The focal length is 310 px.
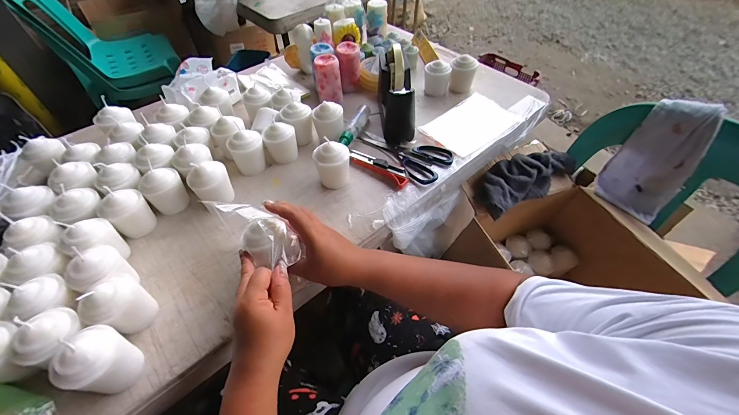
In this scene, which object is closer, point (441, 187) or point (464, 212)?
point (441, 187)

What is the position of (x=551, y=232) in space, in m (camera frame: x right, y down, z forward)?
(0.443, 0.061, 0.767)

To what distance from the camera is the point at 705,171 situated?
59.9 centimetres

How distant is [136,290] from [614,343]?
46.4 centimetres

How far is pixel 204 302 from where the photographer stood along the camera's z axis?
1.340ft

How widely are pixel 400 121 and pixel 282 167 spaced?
0.230 m

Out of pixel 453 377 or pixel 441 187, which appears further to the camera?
pixel 441 187

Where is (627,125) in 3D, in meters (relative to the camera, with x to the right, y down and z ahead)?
(0.529, -0.168, 0.645)

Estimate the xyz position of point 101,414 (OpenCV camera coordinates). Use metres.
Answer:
(-0.285, 0.221, 0.334)

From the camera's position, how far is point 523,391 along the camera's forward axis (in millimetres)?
211

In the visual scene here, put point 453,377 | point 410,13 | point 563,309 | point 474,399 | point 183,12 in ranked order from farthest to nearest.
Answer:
point 410,13 → point 183,12 → point 563,309 → point 453,377 → point 474,399

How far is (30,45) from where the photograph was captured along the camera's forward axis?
4.863 feet

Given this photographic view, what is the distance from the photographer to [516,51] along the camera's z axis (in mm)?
2425

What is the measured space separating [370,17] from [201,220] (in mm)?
637

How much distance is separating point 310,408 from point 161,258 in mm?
308

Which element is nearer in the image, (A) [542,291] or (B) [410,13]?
(A) [542,291]

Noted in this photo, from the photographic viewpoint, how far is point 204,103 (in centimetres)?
60.7

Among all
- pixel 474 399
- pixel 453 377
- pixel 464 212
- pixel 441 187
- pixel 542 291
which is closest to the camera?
pixel 474 399

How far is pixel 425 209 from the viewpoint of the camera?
1.787ft

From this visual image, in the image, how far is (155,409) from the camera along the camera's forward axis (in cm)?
35.5

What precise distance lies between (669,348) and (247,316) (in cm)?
32.9

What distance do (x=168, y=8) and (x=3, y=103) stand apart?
84.7 cm

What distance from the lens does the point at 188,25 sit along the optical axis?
1800 mm
